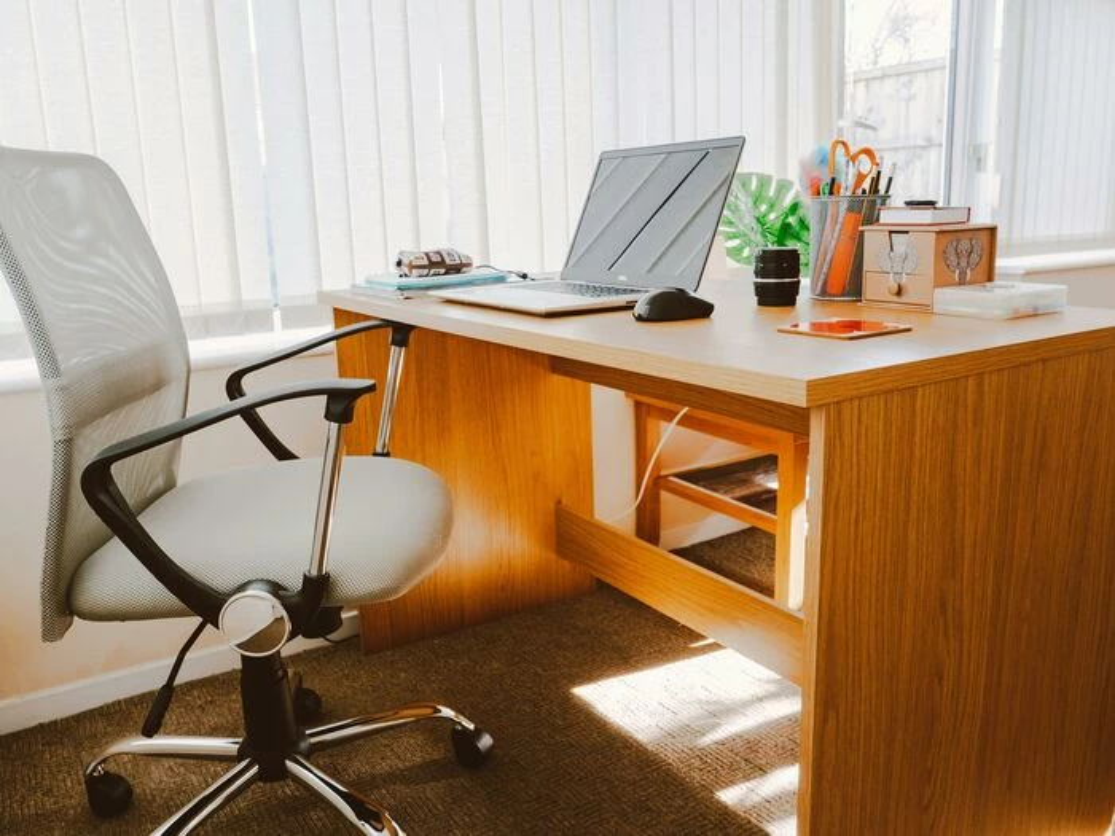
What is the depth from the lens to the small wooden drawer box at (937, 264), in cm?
138.5
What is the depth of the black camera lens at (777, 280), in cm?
151.6
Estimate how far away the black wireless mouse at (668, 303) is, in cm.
132.7
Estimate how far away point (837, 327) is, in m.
1.167
